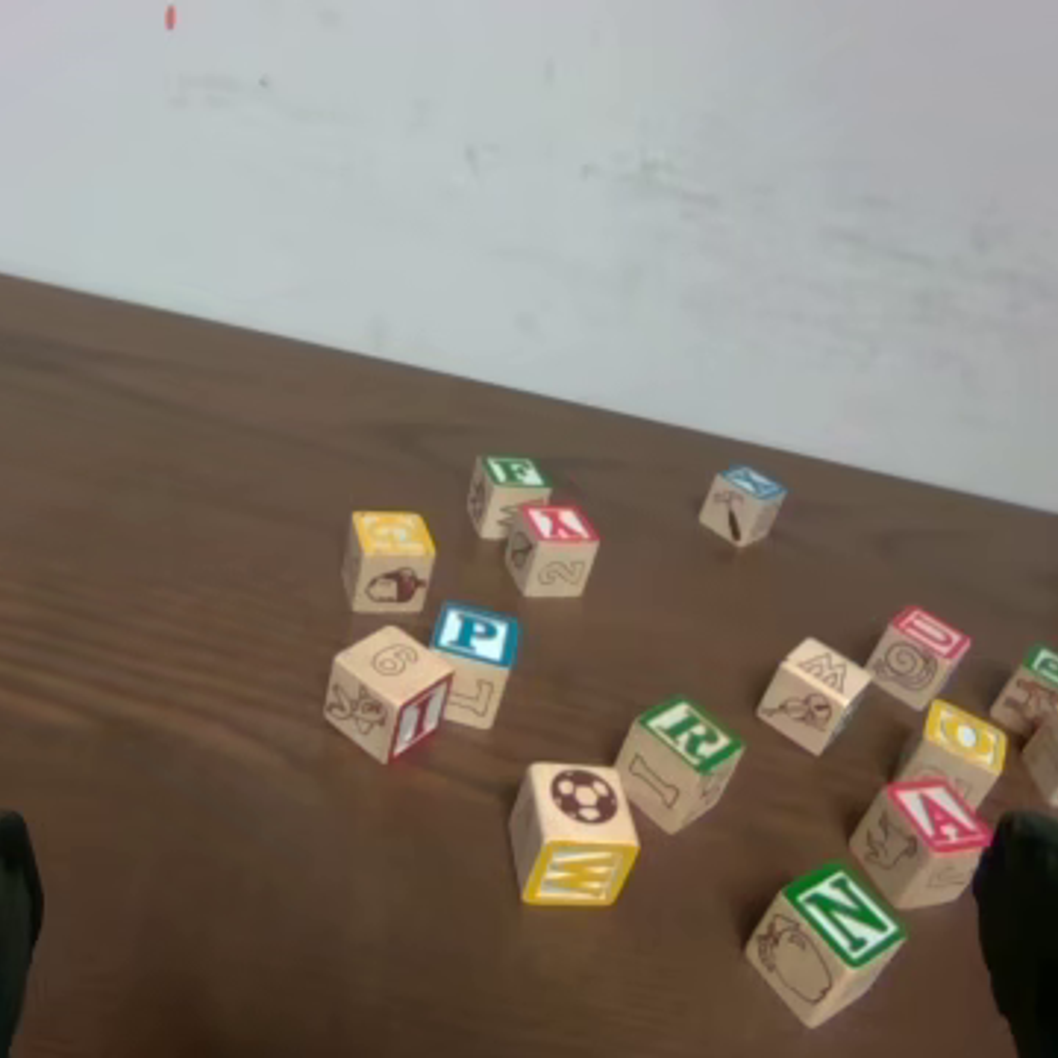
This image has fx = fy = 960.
Question: If the camera pans steadily, which direction, right or left, makes the plain-topped block at column 818, row 686 drop out of view soonest?
Answer: Left.

Question: Which sits closer to the frame's left border: the plain-topped block at column 818, row 686 or the green-faced cube at column 1053, row 680?
Answer: The plain-topped block.

